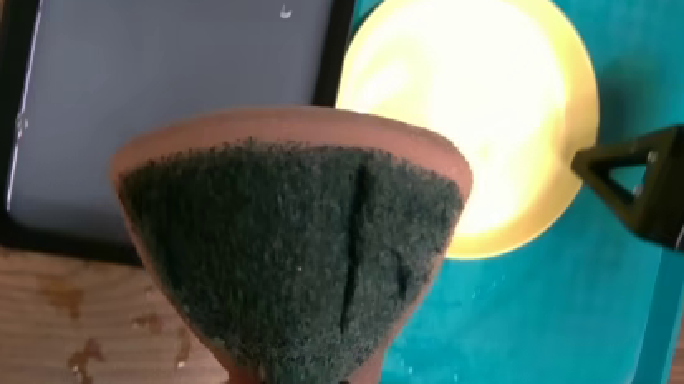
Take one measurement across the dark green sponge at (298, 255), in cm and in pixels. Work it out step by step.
Real size ≈ 4.4 cm
Edge pixels: (164, 159), (393, 323)
Size in pixels = √((393 − 164)² + (323 − 159)²) = 282 px
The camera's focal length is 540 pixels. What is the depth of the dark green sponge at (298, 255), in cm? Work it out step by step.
Depth = focal length × real size ÷ size in pixels = 540 × 4.4 ÷ 282 = 8.4 cm
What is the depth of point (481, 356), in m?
0.385
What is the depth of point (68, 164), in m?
0.320
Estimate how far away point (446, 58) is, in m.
0.360
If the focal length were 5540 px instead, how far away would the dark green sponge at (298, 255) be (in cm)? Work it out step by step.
Depth = focal length × real size ÷ size in pixels = 5540 × 4.4 ÷ 282 = 86.4 cm
